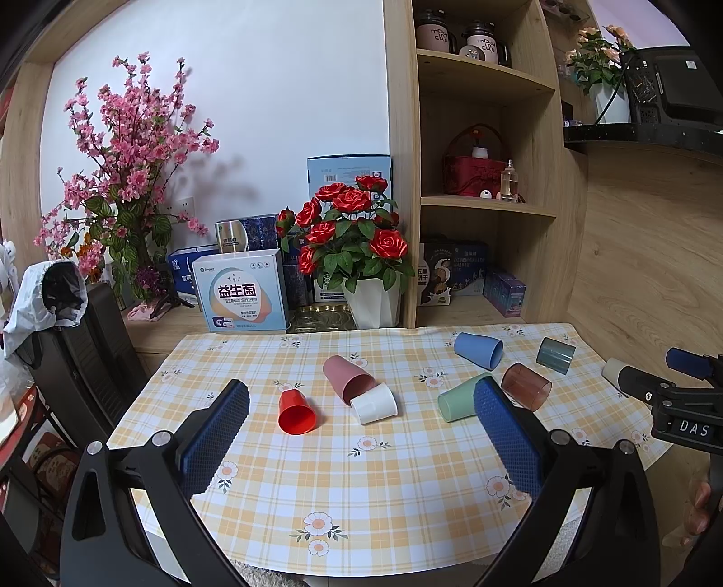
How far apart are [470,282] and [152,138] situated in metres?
1.239

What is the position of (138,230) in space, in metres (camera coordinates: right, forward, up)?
(-0.846, 0.789, 0.268)

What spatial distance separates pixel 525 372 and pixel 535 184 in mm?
576

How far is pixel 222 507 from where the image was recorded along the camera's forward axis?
287 millimetres

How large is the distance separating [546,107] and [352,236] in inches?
27.26

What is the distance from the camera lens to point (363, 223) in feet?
1.826

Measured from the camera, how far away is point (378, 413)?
0.441 meters

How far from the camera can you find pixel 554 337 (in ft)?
2.193

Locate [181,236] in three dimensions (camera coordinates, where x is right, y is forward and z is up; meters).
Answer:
(-0.737, 0.965, 0.262)

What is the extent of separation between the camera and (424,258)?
867mm

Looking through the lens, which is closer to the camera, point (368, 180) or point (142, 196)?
point (368, 180)

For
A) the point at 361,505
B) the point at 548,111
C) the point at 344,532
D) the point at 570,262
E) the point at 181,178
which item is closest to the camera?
the point at 344,532

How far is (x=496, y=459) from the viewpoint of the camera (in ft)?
1.179

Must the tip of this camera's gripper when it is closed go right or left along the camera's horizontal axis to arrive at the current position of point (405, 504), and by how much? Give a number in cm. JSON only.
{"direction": "right", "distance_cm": 6.4}

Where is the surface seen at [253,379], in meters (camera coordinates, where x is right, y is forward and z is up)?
(-0.235, 0.570, -0.177)

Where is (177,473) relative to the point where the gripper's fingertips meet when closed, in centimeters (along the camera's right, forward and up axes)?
(-5.4, -7.3, -1.7)

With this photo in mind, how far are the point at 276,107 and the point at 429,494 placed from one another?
114.1cm

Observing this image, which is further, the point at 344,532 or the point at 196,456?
the point at 344,532

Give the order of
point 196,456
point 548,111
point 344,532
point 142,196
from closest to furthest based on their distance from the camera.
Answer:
point 196,456
point 344,532
point 548,111
point 142,196

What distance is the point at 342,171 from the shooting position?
82.4 centimetres

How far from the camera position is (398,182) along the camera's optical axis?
2.405 feet

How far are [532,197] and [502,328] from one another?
1.385 ft

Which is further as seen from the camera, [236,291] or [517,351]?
[236,291]

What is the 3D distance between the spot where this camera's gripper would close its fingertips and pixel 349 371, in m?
0.381

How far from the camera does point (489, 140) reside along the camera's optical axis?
78.9 cm

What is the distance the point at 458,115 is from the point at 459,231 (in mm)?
440

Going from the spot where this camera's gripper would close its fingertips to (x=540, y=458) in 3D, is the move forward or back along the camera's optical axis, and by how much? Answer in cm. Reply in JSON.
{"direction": "back", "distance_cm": 7.1}
